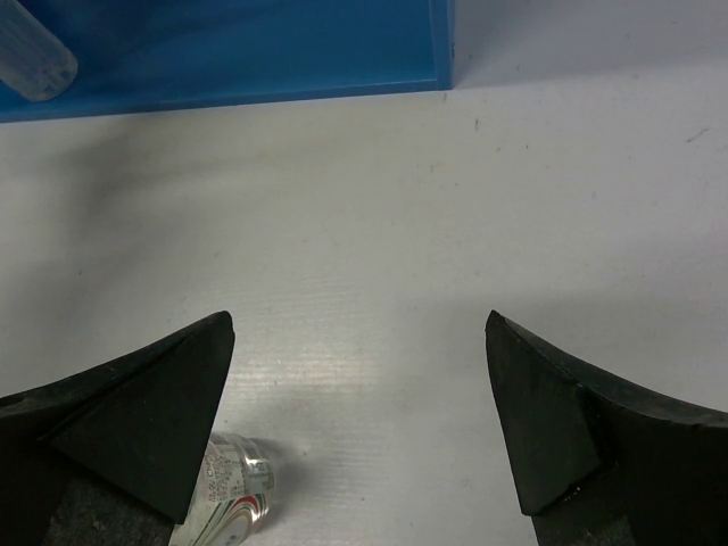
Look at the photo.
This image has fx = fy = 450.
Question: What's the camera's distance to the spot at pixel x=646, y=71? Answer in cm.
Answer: 32.7 cm

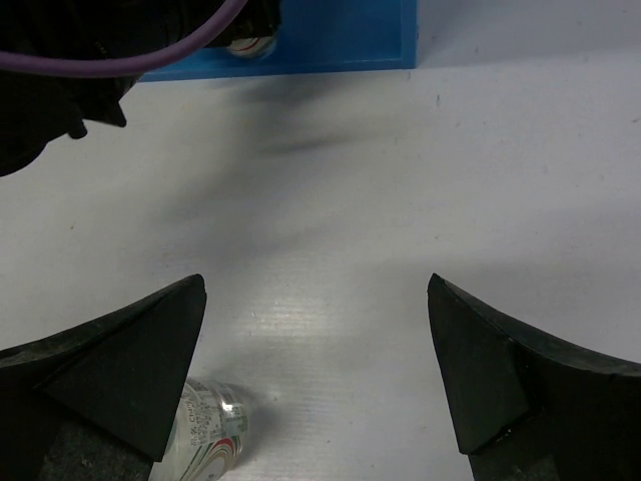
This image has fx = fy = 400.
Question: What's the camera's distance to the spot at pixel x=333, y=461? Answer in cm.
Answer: 25.2 cm

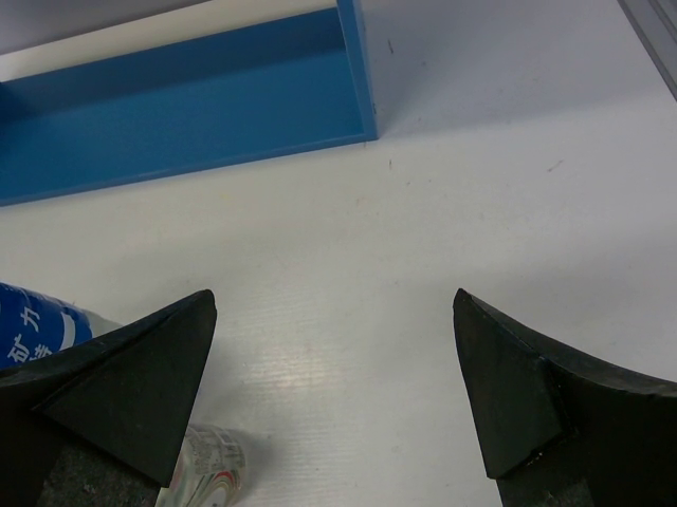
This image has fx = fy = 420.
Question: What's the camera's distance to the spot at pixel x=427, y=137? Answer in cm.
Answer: 40.6 cm

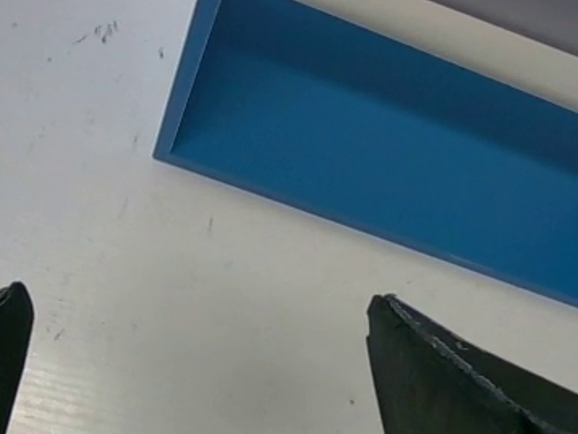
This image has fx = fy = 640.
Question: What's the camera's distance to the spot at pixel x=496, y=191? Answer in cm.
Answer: 56.1 cm

